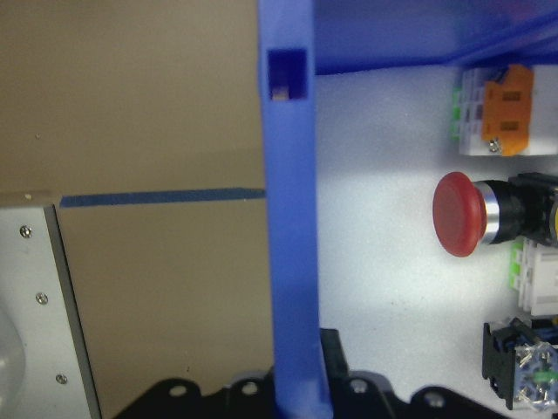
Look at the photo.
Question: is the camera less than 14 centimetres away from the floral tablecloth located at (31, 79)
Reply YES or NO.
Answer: No floral tablecloth in this image.

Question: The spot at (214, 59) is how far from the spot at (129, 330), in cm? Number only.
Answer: 24.6

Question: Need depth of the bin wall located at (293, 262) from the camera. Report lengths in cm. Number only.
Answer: 10.1

